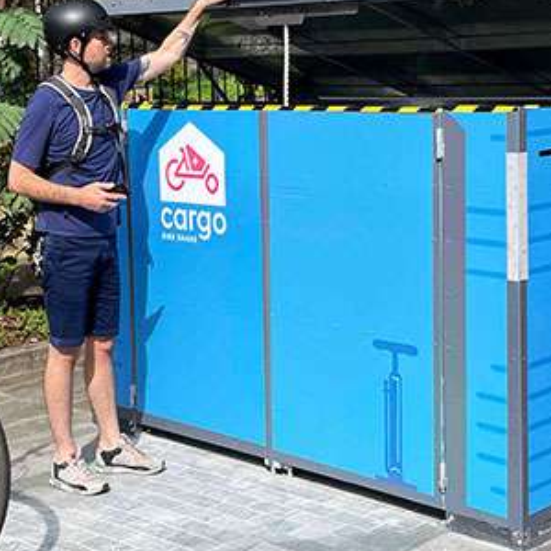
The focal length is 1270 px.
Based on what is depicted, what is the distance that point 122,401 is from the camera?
579 cm

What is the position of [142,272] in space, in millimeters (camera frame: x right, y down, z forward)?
(-581, -14, 5583)

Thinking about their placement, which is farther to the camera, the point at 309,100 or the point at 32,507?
the point at 309,100

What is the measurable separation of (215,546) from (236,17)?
213cm

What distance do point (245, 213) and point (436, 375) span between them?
110 centimetres

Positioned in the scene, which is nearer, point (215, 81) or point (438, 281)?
point (438, 281)

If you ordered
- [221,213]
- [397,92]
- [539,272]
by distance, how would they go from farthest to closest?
[397,92] > [221,213] > [539,272]

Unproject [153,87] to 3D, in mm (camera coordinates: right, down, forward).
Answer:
(-910, -1402, 9412)

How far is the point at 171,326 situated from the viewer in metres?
5.49

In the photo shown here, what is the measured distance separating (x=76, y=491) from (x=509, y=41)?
2.49 m

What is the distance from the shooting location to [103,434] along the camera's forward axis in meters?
5.24

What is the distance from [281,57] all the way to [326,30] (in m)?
0.59

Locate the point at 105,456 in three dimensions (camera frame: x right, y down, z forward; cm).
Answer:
(-69, 73, 525)

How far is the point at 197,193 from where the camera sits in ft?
17.3

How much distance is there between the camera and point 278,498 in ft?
16.1

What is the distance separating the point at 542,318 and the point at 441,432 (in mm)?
562

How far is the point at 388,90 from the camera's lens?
21.0 feet

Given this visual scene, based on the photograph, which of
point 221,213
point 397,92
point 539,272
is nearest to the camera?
point 539,272

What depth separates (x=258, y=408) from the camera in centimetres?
519

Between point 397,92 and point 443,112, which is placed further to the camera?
point 397,92

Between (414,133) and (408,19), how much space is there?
766 mm

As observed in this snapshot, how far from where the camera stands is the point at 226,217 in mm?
5155

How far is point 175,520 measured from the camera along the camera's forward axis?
4.73 metres
